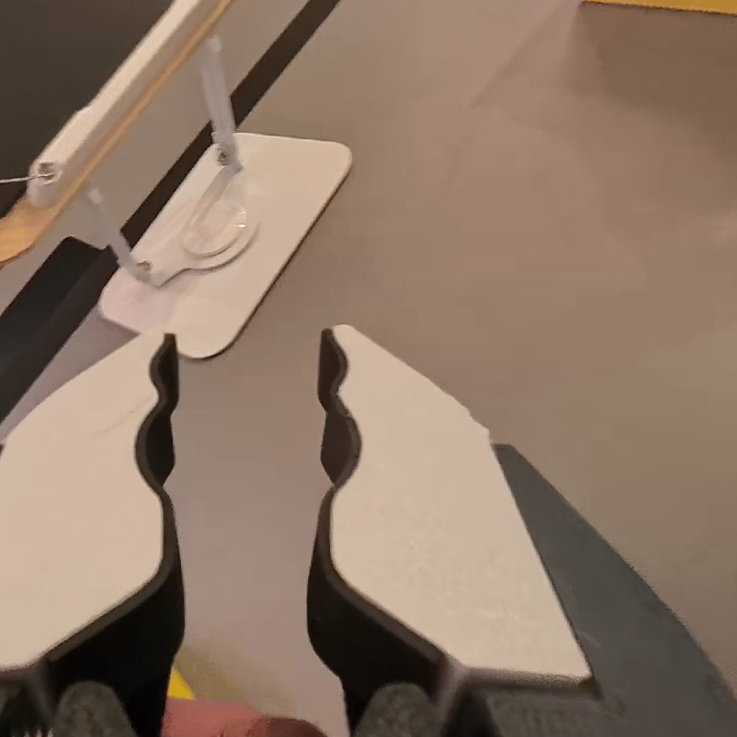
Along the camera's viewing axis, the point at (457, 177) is 0.462 metres out.
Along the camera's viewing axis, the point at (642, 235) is 0.394 metres out.
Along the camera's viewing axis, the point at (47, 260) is 0.576 metres out.
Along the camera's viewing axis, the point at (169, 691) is 0.303 metres out.
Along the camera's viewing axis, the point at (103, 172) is 0.620 metres out.
